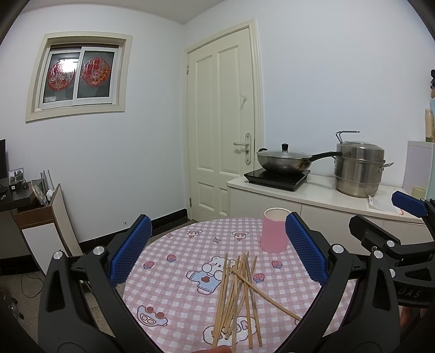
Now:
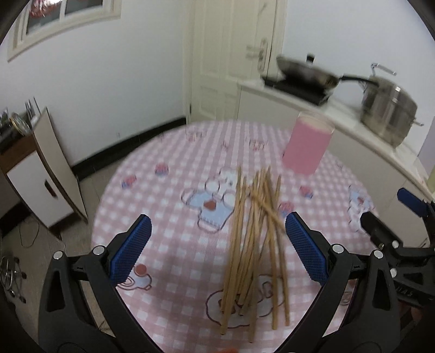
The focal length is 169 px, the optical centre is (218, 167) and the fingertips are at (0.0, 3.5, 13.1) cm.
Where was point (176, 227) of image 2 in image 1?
[183, 292]
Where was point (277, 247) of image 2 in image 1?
[251, 301]
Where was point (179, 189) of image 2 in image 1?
[184, 270]
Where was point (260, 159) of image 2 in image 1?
[242, 247]
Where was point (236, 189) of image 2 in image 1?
[223, 269]
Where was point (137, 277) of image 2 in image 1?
[158, 319]
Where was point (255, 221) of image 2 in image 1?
[235, 287]
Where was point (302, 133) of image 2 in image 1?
[269, 225]
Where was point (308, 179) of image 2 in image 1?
[279, 255]
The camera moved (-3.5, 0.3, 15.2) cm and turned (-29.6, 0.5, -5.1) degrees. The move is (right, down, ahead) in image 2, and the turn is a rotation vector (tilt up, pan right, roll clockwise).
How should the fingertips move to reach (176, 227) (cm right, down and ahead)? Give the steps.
In image 1: (183, 292)
Lens distortion: too large to triangulate
Estimated depth ≈ 21.6 cm
Right of the camera ≈ -5.9 cm
Down from the camera ≈ 8.3 cm
Offset = (right, down, depth) − fingertips = (-5.9, 8.3, 21.6) − (0.0, 3.5, 13.1) = (-5.9, 4.8, 8.5) cm
Between the fingers? no
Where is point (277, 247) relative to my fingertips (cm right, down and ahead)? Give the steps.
In image 1: (251, 301)
Lens distortion: too large to triangulate
Estimated depth ≈ 20.0 cm
Right of the camera ≈ 8.0 cm
Down from the camera ≈ 10.9 cm
Offset = (right, down, depth) − fingertips = (8.0, 10.9, 20.0) − (0.0, 3.5, 13.1) = (8.0, 7.4, 6.9) cm
Between the fingers? no
